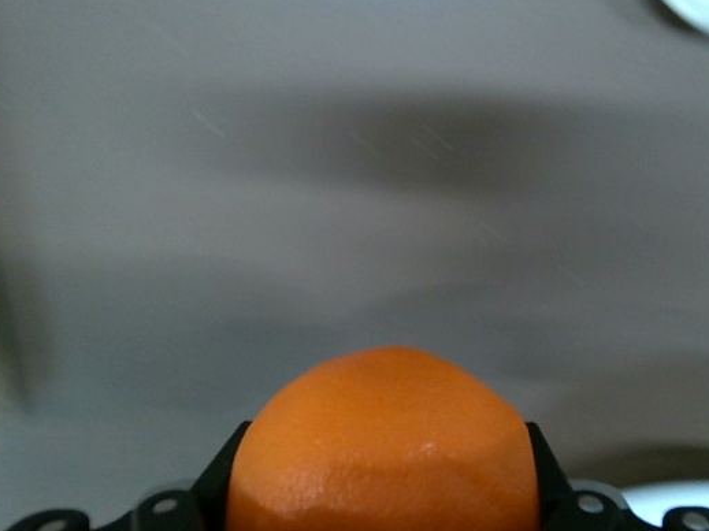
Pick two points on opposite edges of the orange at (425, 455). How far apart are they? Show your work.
Physical span ~ 6.7 cm
Edges: (237, 455), (531, 455)
Span in the image = 531 - 237 = 294 px
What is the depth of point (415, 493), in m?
0.11
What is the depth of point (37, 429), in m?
0.24
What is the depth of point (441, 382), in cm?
12.9
